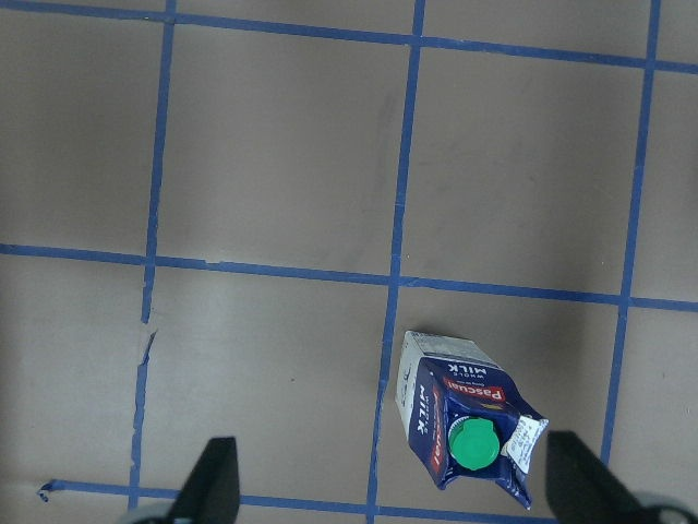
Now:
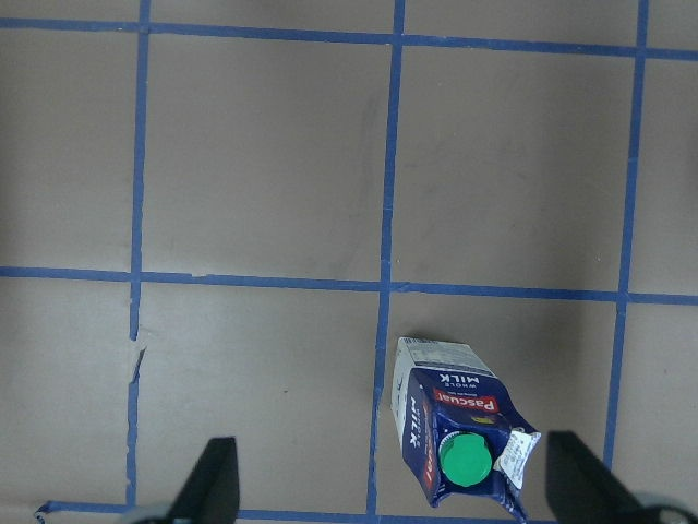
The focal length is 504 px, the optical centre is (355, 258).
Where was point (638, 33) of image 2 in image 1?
[648, 45]
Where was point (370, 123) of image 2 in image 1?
[386, 121]
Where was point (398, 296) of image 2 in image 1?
[407, 290]
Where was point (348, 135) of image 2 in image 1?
[364, 132]
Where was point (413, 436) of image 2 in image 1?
[421, 423]
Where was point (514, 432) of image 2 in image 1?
[522, 418]
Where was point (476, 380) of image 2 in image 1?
[483, 371]
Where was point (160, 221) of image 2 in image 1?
[177, 207]
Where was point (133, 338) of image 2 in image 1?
[145, 321]
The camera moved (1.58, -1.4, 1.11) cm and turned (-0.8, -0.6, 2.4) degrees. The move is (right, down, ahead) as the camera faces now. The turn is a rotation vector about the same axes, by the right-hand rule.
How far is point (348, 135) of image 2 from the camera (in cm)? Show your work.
Match in image 1: (364, 132)
Lens distortion: small
Corrected for the turn = (364, 132) rotated by (0.8, 0.6, -2.4) degrees = (364, 124)
Parallax in x = 364 - 348 = 16 px
Pixels from centre = 364 - 355 = 9 px
Depth = (focal length * move right - pixels from centre * move ahead) / parallax = (504 * 1.58 - 9 * 1.11) / 16 = (796.32 - 9.99) / 16 = 786.33 / 16 = 49.1 cm
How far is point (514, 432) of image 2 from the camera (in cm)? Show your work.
Match in image 1: (522, 418)
Lens distortion: small
Corrected for the turn = (522, 418) rotated by (0.8, 0.6, -2.4) degrees = (534, 404)
Parallax in y = 404 - 432 = -28 px
Pixels from centre = 404 - 258 = 146 px
Depth = (focal length * move down - pixels from centre * move ahead) / parallax = (504 * (-1.4) - 146 * 1.11) / (-28) = (-705.6 - 162.06) / (-28) = -867.66 / (-28) = 31.0 cm
